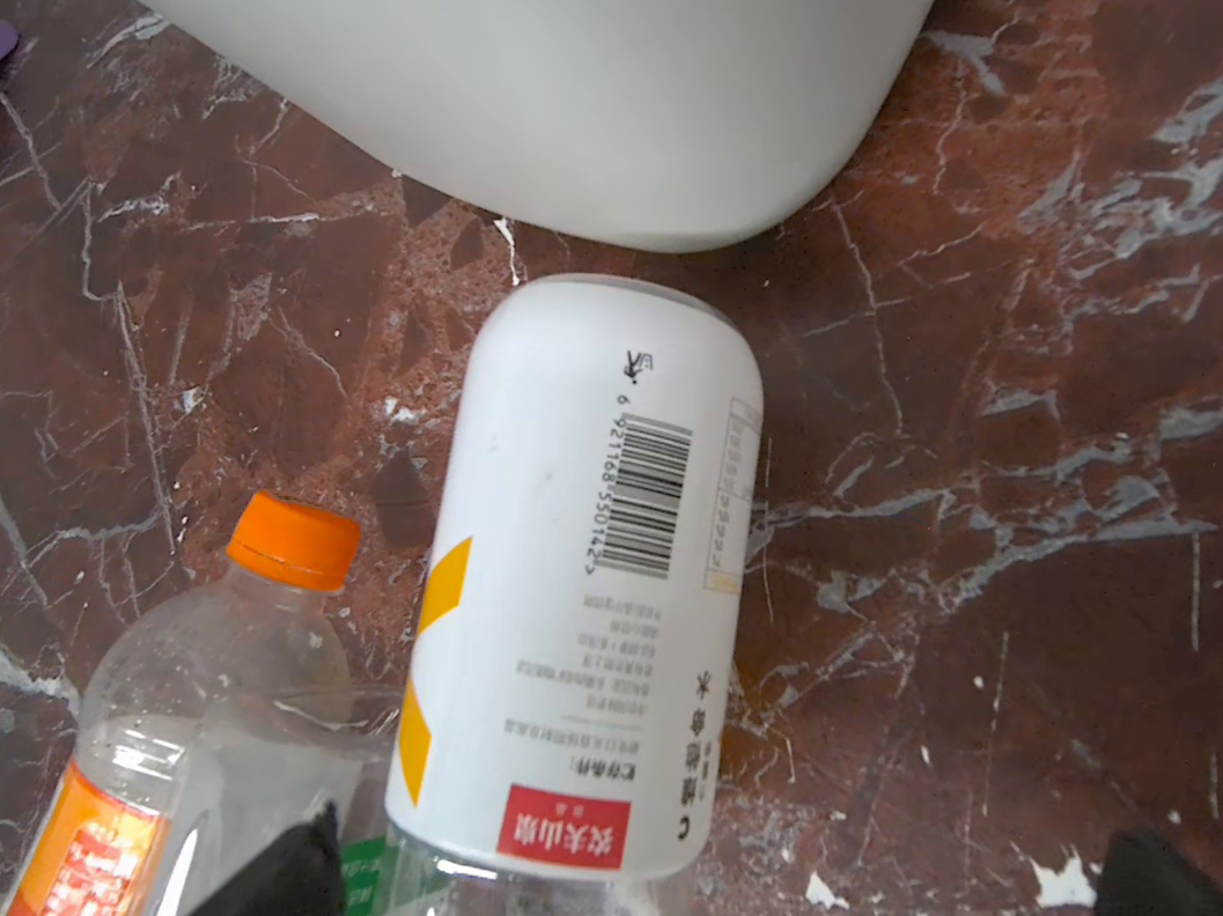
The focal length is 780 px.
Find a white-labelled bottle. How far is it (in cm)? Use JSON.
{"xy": [587, 559], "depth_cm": 14.4}
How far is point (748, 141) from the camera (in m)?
0.173
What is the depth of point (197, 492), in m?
0.294
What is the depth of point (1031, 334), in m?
0.183
